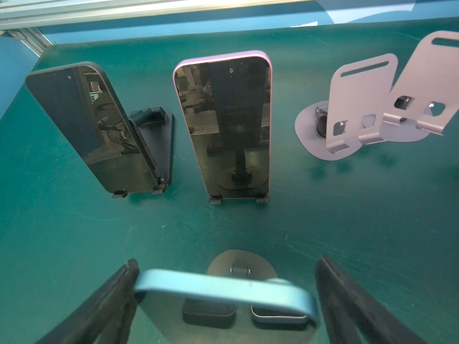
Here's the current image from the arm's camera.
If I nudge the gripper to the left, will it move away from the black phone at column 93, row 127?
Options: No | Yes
No
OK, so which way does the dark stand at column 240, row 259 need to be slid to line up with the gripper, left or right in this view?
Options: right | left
left
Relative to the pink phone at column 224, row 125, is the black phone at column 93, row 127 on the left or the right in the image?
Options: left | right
left
